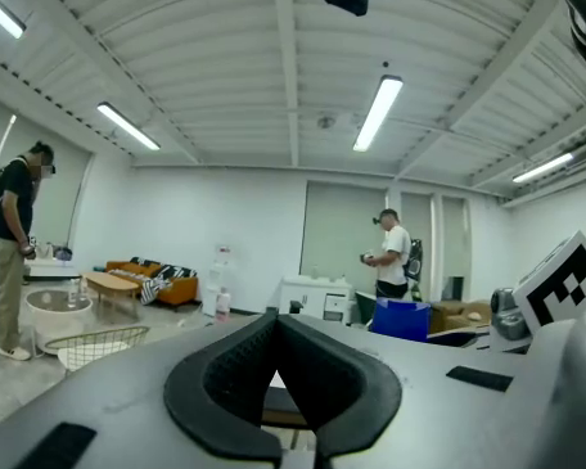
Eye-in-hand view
> How far into the scene is point (229, 154), counting from the camera? In m, please.
3.22
> How far off is point (298, 170) from whoever took this picture? In m, please.
3.38
> Say the depth of point (431, 194). In m, please.
3.33
